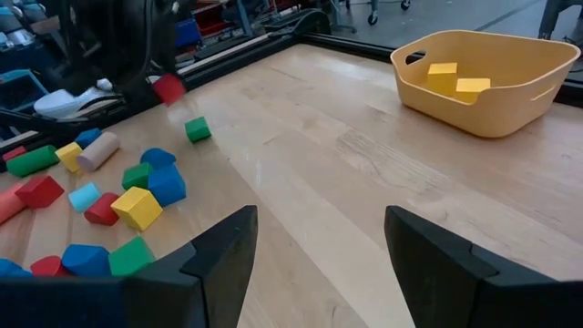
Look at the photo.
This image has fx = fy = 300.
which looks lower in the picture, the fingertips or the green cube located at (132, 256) The green cube located at (132, 256) is lower in the picture.
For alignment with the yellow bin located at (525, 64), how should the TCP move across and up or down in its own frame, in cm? In the gripper frame, pointing the fingers straight at the yellow bin located at (525, 64) calls for a shift of 22.6 centimetres right and 4.7 centimetres up.
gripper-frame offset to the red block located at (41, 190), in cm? In the tool frame, the offset from the fingertips to the red block located at (41, 190) is 32.9 centimetres left, 10.5 centimetres down and 24.0 centimetres forward.
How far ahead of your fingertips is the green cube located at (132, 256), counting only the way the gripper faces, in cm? The green cube located at (132, 256) is 10.6 centimetres ahead.
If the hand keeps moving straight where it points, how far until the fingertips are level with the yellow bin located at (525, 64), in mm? The yellow bin located at (525, 64) is 222 millimetres ahead.
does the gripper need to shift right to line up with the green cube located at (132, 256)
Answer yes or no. No.
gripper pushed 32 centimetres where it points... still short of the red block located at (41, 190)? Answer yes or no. No.
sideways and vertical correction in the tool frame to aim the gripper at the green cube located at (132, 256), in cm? Aligning the claw with the green cube located at (132, 256) in the gripper's frame takes 14.4 centimetres left and 10.1 centimetres down.
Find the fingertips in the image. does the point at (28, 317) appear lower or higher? The point at (28, 317) is lower in the image.
